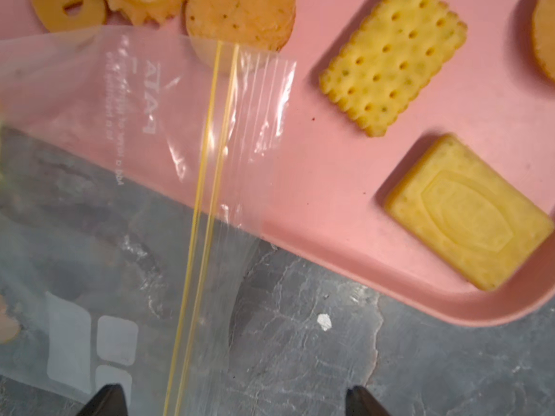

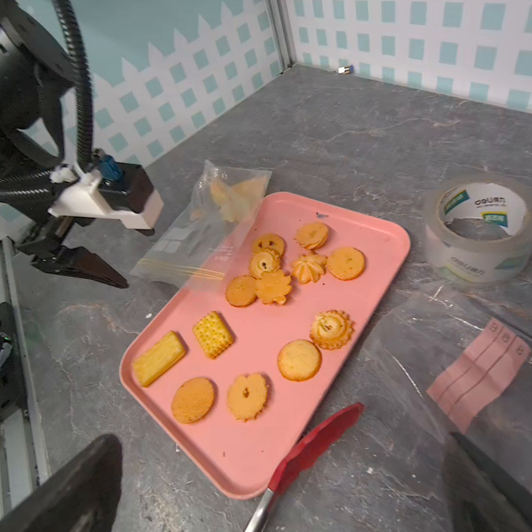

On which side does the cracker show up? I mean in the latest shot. left
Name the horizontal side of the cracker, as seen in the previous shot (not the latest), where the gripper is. left
